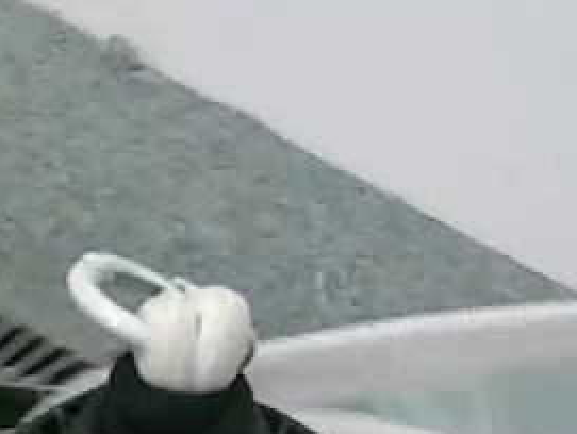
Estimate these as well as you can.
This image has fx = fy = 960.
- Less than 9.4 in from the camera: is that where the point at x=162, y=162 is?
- Nope.
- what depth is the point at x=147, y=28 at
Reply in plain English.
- 23.4 in, roughly.
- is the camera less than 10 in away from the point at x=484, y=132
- Nope.
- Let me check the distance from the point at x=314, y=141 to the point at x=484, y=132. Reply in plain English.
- roughly 4.1 in
